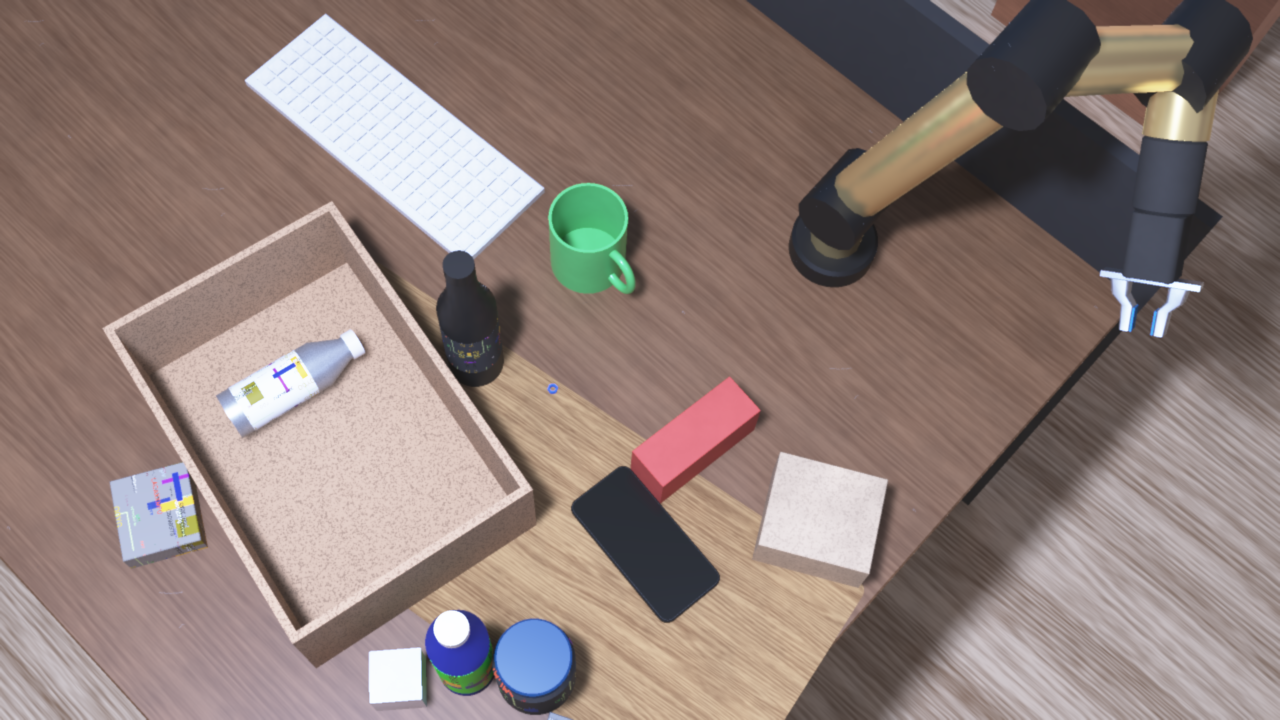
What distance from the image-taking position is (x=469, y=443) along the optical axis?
1.441 meters

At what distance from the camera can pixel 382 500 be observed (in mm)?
1413

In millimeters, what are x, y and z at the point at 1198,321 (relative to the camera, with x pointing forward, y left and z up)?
(2392, -982, 68)

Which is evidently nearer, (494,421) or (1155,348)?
(494,421)

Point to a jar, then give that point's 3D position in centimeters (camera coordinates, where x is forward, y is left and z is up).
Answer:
[534, 666], at (125.6, 9.7, -28.3)

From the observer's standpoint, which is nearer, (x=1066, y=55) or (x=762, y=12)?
(x=1066, y=55)

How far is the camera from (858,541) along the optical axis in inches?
53.41

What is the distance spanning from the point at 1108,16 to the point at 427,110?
4.588 ft

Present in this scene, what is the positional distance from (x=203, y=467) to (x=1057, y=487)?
1.433m

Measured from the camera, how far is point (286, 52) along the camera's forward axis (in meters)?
1.610

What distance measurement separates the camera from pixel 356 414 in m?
1.449

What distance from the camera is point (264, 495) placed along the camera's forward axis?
1410mm

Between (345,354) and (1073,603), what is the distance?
131.5 cm

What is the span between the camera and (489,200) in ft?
5.059

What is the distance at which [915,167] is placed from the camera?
1.272 metres

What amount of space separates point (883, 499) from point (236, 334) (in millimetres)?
713

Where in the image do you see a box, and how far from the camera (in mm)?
(820, 520), 1364 mm

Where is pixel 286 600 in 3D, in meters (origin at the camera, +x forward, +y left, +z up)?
(1.368, 0.355, -0.242)

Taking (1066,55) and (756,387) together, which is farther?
(756,387)
